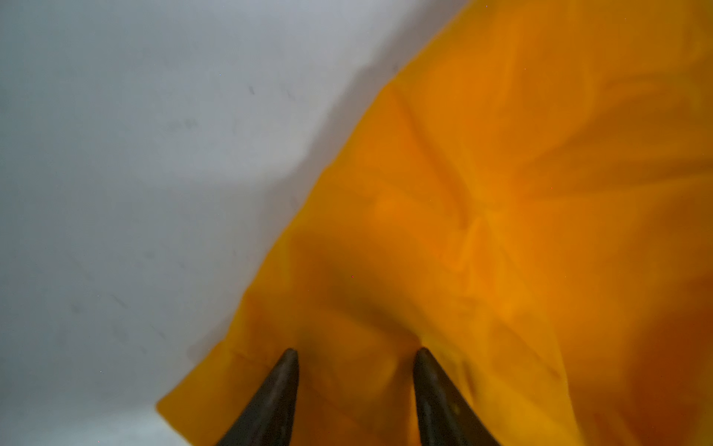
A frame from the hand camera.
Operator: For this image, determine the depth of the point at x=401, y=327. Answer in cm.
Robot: 9.0
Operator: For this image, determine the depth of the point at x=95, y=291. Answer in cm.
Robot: 10.1
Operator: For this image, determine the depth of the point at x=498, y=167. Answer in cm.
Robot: 10.5
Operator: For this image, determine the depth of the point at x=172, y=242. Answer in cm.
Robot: 10.6
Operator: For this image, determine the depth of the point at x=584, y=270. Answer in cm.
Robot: 11.1
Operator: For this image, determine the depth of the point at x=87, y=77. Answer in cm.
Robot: 10.3
